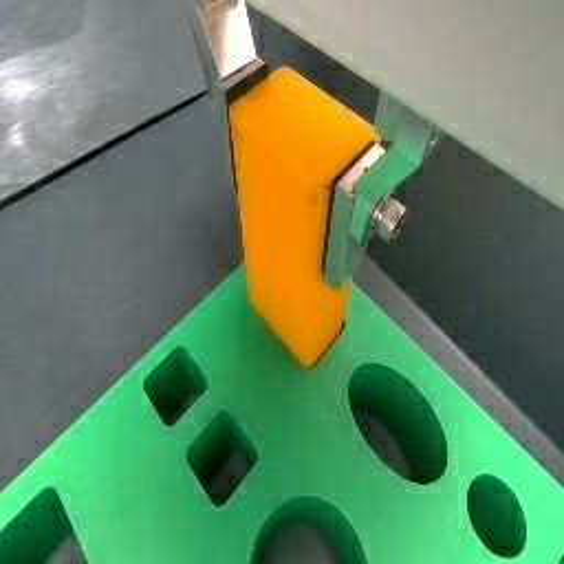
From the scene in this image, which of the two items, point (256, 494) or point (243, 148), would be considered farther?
point (256, 494)

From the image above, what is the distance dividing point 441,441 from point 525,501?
3.9cm

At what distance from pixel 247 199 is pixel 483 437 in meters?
0.153

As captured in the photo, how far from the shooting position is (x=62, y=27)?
326mm

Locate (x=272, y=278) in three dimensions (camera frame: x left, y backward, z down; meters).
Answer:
(0.002, -0.168, -0.001)

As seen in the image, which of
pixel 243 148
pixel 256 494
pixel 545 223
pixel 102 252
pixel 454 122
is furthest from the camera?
pixel 102 252

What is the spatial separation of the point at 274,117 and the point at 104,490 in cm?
14.7

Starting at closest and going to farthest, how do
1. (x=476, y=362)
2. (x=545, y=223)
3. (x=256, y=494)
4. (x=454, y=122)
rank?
(x=454, y=122)
(x=256, y=494)
(x=545, y=223)
(x=476, y=362)

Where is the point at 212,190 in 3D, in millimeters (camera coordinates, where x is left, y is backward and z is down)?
(60, -325, -65)

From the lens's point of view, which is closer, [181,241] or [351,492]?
[351,492]

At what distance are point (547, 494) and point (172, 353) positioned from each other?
199mm

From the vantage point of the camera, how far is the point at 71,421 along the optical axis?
223 mm

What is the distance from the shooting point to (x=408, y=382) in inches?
7.67

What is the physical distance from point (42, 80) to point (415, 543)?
1.305ft

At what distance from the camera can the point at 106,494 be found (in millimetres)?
159

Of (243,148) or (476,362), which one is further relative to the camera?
(476,362)

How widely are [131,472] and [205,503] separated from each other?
0.128 feet

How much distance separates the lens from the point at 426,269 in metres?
0.259

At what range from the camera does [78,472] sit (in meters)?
0.164

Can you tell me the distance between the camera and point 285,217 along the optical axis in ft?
0.437

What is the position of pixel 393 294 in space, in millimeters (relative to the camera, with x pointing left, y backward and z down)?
(-94, -275, 7)

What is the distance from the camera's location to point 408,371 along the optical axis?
0.642 ft

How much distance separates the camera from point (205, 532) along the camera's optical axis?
0.150 meters
